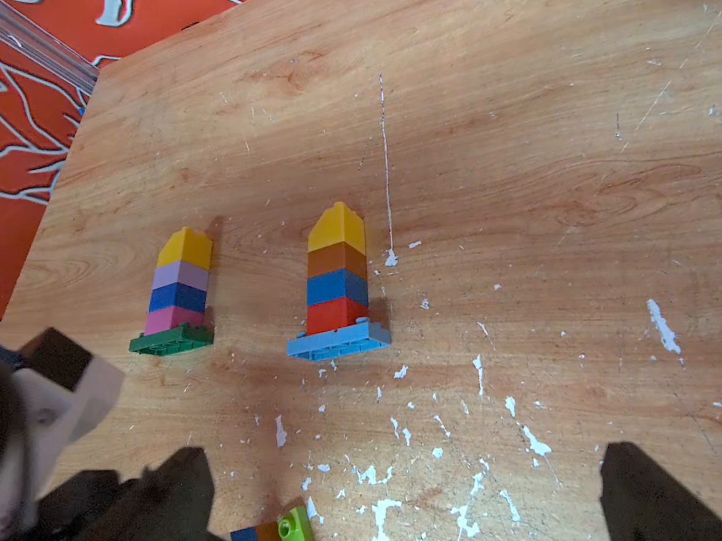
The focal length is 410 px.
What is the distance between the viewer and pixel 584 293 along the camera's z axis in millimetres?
237

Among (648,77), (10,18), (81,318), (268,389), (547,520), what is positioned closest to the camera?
(547,520)

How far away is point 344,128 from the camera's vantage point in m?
0.384

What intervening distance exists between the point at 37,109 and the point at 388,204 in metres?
0.693

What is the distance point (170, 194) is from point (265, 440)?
303 mm

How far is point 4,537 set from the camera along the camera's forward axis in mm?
164

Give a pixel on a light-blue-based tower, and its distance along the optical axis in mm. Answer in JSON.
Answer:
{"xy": [337, 280], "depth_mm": 294}

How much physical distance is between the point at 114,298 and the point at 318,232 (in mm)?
292

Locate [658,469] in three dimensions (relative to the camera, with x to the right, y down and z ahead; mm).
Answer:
(58, 36, 79)

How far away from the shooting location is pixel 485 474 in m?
0.240

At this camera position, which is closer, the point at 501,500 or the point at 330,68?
the point at 501,500

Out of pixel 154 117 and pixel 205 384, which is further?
pixel 154 117

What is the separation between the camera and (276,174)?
41.4cm

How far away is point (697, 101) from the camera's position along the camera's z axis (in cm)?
23.0

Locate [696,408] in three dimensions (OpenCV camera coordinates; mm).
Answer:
(167, 64, 196)

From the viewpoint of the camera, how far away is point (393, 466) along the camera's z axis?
270 mm

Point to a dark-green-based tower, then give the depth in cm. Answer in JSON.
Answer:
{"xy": [180, 287], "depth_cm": 38.7}

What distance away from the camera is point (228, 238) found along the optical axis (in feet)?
1.379

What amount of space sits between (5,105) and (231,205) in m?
0.511
